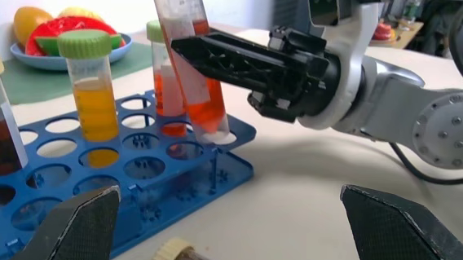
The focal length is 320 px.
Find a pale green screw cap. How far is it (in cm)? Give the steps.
Pixel: (154, 31)
Edges: (152, 21), (156, 41)
Apparent size = sqrt((156 - 152)^2 + (41 - 21)^2) = 20 px
Actual size: about 1.7 cm
Depth = focal length * actual size / apparent size = 320 * 1.7 / 20 = 27.2 cm
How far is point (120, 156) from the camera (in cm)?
23.0
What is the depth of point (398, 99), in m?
0.236
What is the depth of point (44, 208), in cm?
19.4
